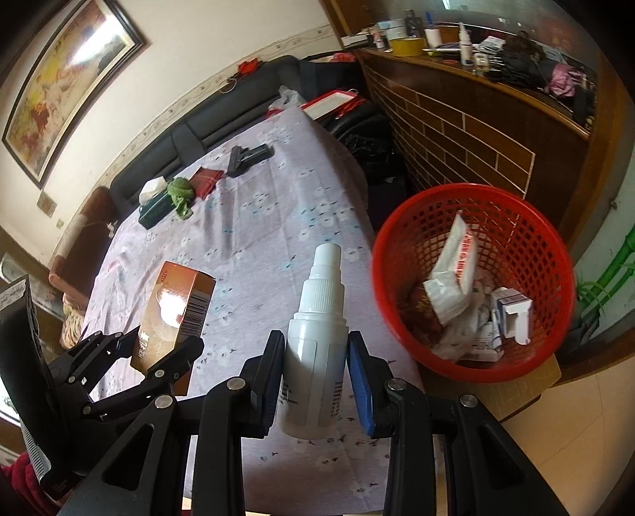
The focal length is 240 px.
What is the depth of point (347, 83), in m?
0.990
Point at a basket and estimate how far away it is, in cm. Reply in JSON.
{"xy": [397, 222], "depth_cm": 22.9}
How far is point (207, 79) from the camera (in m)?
1.154
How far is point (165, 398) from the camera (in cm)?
6.2
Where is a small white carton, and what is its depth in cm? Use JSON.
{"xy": [512, 313], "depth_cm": 17.7}
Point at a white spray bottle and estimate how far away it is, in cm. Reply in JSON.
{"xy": [315, 349], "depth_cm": 10.0}
